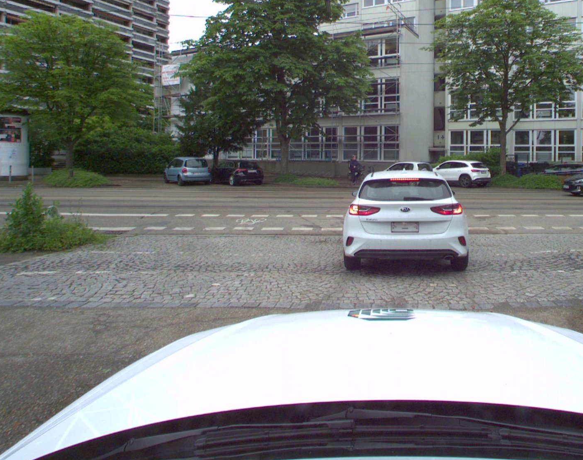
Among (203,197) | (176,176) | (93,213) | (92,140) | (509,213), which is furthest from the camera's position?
(92,140)

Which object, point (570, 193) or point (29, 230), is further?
point (570, 193)

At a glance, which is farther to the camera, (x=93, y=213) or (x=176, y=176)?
(x=176, y=176)

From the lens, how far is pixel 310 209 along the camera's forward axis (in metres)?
12.8

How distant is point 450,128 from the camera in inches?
1318

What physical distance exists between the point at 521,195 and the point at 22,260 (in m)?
16.2

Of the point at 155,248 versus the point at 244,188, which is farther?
the point at 244,188

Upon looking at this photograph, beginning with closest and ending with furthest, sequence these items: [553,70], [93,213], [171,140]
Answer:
[93,213] < [553,70] < [171,140]

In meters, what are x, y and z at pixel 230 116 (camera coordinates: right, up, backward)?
(-3.57, 6.87, -24.82)

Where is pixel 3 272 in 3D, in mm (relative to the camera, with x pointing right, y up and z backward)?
(-3814, -481, -6630)

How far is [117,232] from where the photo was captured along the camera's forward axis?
417 inches

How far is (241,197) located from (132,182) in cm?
1284

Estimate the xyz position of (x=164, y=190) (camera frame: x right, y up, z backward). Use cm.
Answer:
(-585, 199, -2078)

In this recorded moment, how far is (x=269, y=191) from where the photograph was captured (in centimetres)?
1959

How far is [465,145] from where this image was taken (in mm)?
32975

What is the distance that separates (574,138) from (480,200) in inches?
908

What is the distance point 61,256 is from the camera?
760 cm

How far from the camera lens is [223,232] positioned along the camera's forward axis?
32.3 feet

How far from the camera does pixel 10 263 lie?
7248 millimetres

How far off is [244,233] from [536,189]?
17054mm

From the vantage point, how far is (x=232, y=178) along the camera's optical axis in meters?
23.1

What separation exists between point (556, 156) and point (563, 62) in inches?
623

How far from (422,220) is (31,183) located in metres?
7.05
